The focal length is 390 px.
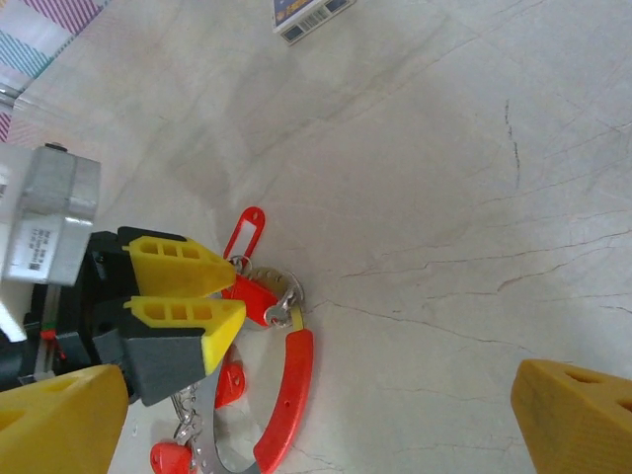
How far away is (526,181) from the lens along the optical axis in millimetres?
173

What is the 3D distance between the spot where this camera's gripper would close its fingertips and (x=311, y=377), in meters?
0.132

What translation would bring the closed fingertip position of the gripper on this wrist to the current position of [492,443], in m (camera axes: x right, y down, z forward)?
(0.073, 0.050, 0.066)

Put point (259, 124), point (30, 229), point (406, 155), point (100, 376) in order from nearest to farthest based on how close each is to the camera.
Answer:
point (100, 376)
point (30, 229)
point (406, 155)
point (259, 124)

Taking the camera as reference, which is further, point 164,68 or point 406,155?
point 164,68

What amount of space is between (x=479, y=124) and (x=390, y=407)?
145 mm

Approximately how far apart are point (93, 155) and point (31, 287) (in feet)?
1.095

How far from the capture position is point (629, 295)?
0.470ft

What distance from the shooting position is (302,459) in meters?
0.210

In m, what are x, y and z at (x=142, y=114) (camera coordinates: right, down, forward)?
(-0.179, -0.132, 0.408)

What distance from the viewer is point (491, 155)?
0.185 metres

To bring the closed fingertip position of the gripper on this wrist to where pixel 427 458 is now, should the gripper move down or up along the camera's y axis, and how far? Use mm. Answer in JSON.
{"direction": "down", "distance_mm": 64}

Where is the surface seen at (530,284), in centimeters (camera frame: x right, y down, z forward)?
(9.3, 2.0, 16.3)

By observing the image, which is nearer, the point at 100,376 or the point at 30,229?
the point at 100,376

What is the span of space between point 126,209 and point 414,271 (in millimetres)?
306

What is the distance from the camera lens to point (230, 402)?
0.246 meters

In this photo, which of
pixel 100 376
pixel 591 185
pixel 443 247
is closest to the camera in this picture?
pixel 100 376

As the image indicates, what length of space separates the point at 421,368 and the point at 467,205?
0.265ft

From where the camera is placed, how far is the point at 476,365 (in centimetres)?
16.9

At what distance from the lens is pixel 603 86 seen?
0.162m

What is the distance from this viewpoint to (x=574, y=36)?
0.569 ft

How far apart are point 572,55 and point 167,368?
23.6 cm

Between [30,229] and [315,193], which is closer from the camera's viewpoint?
[30,229]

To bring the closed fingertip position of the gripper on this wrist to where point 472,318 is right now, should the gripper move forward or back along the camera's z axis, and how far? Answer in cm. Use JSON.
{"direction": "forward", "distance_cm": 8.1}

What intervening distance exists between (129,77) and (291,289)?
1.200ft

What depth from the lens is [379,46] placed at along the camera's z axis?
238 millimetres

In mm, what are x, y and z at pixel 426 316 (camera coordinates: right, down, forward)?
(55, 38, 187)
